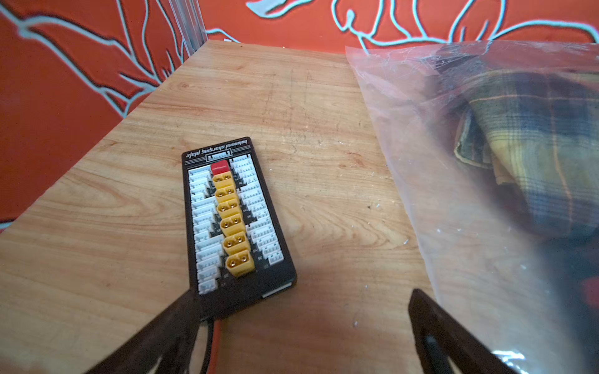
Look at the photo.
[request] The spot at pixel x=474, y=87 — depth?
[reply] ~23.3 centimeters.
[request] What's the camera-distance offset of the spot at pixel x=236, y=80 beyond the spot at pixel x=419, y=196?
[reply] ~12.5 centimeters.
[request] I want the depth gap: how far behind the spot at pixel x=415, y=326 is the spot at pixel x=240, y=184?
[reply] ~10.0 centimeters.
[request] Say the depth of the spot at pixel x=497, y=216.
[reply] ~19.0 centimeters.
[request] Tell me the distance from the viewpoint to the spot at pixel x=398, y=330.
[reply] ~13.9 centimeters.
